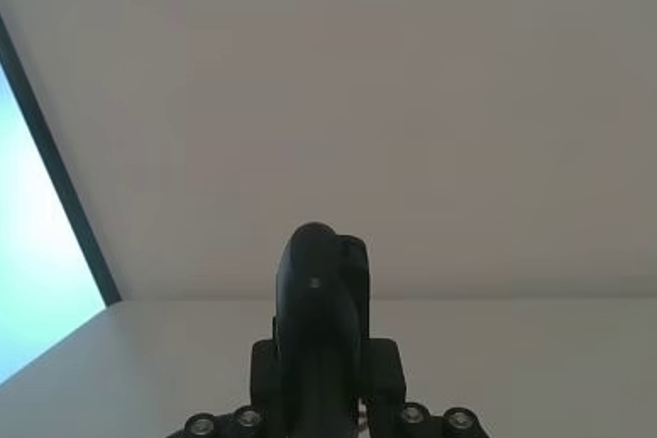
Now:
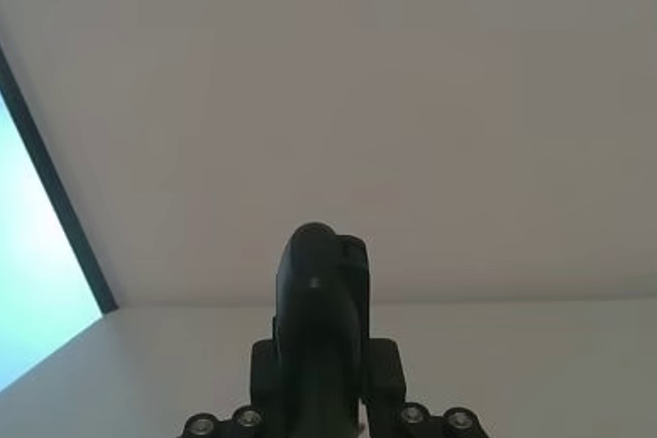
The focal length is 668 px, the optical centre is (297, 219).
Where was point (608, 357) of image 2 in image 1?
[609, 358]
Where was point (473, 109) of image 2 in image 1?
[480, 113]
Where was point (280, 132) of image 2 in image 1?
[289, 131]
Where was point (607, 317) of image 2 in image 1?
[607, 318]
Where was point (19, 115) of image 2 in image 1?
[28, 109]
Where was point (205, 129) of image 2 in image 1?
[215, 126]
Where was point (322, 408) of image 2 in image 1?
moved
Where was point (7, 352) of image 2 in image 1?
[7, 344]
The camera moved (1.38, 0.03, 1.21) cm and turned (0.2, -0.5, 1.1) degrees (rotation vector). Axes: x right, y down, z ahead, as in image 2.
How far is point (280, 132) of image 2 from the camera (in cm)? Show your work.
Same point in image 1: (289, 131)
Lens distortion: small
With the camera's turn undone = (289, 131) rotated by (-0.2, 0.5, -1.1) degrees = (293, 133)
Parallax in x = 293 - 280 = 13 px
Pixels from centre = 293 - 297 = -4 px
Depth = (focal length * move right - pixels from centre * move ahead) / parallax = (668 * 1.38 - (-4) * 1.21) / 13 = (921.84 - (-4.84)) / 13 = 926.68 / 13 = 71.3 cm
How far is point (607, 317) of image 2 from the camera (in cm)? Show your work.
Same point in image 1: (607, 318)
Lens distortion: small
With the camera's turn undone = (607, 318) rotated by (-0.2, 0.5, -1.1) degrees = (616, 315)
Parallax in x = 616 - 607 = 9 px, too small to triangulate
Depth by eye ≈ 54.5 cm
